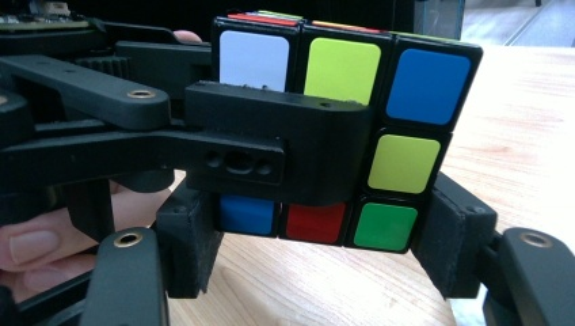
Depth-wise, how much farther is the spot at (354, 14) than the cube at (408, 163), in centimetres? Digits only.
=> 124.8
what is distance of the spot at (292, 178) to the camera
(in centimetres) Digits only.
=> 6.9
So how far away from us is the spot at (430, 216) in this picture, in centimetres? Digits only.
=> 7.6
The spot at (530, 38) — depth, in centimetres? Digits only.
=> 191.8
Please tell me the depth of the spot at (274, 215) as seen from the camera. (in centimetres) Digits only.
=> 9.2
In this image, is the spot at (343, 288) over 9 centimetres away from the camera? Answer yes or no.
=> yes
